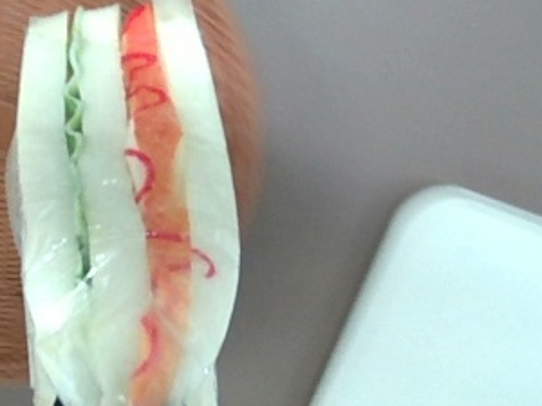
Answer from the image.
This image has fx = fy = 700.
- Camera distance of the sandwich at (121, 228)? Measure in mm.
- 155 millimetres
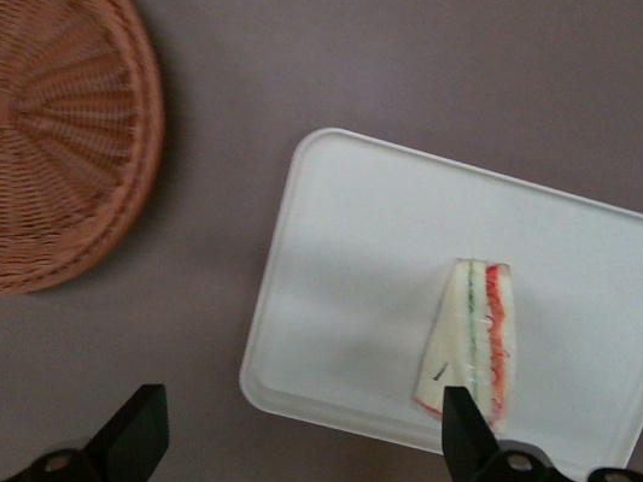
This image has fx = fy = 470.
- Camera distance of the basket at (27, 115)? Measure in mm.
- 393 millimetres
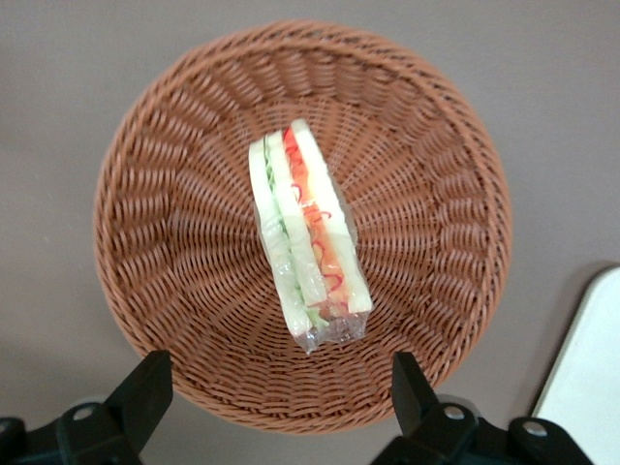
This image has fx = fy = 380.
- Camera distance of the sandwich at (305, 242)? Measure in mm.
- 207 millimetres
